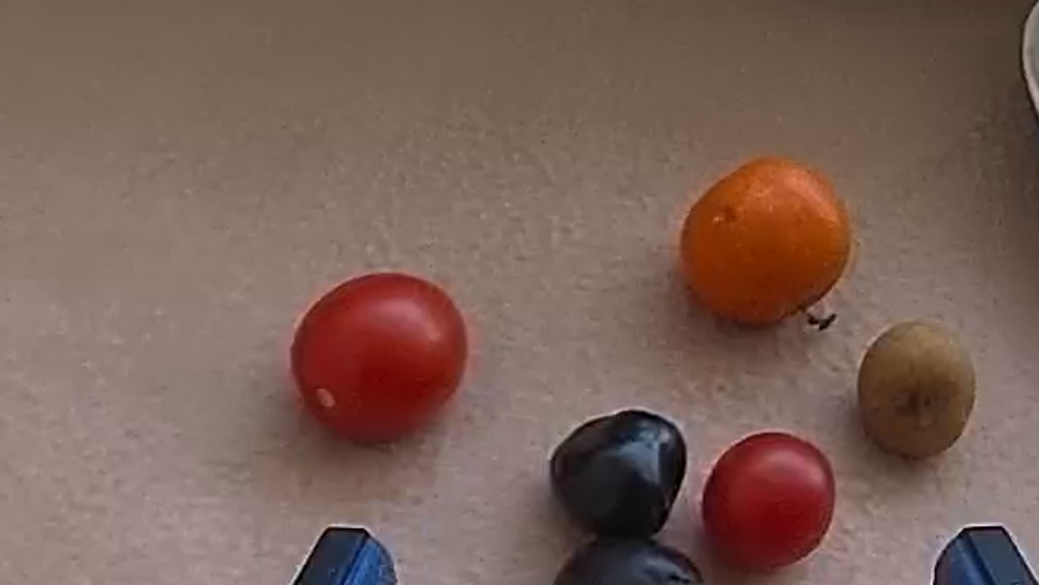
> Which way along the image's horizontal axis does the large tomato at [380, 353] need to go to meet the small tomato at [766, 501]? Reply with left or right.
right
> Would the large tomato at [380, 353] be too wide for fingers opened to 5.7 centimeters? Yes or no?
no
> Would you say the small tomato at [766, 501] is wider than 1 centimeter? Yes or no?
yes
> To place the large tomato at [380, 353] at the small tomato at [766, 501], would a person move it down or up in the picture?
down
